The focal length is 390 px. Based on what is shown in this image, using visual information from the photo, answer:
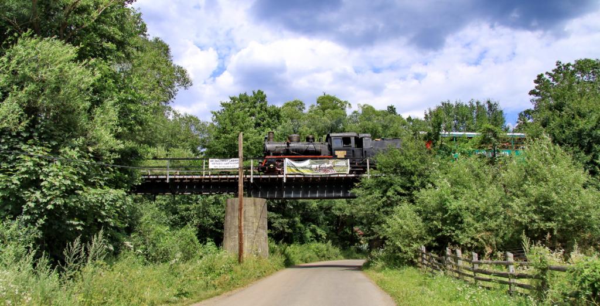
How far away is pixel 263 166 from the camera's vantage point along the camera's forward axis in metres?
28.1

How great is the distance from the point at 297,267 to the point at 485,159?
56.2 ft

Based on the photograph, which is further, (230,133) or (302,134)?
(302,134)

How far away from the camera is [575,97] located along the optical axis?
35250 millimetres

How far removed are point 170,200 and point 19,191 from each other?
962 inches

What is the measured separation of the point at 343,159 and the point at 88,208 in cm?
1615

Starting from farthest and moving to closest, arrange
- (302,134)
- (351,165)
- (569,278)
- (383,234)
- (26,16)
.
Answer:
(302,134) > (351,165) > (383,234) > (26,16) > (569,278)

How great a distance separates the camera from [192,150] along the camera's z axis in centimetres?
5819

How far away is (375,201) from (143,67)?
25.1 meters

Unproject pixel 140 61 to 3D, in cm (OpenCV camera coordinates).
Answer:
(-1272, -726, 3105)

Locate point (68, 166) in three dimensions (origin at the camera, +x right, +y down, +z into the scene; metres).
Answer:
(-8.80, 0.52, 14.84)

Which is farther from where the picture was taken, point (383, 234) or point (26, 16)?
point (383, 234)

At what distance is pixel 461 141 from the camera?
2938 cm

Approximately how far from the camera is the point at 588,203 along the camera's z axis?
49.8 feet

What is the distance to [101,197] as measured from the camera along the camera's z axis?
15.3 m

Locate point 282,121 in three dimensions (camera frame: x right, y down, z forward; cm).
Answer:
(-255, -456, 5569)

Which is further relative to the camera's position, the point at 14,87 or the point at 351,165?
the point at 351,165

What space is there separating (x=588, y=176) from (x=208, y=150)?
1524 inches

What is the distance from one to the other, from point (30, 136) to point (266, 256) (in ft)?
50.7

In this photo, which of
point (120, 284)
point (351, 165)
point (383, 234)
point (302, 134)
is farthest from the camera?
point (302, 134)

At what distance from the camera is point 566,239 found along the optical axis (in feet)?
53.0

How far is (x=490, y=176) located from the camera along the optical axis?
21.0 metres

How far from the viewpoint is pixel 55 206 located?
14.5 metres
